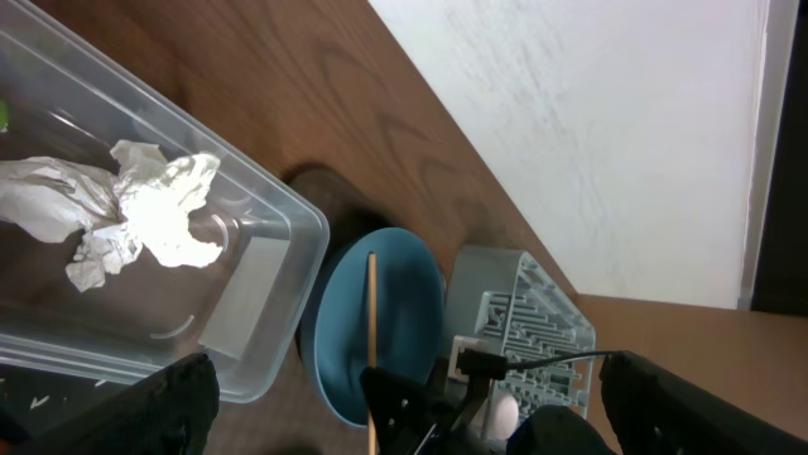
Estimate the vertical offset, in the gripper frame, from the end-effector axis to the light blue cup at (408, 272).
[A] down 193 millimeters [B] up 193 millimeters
A
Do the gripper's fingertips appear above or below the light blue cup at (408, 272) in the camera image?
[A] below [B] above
A
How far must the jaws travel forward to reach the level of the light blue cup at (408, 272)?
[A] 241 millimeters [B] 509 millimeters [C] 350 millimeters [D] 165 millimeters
C
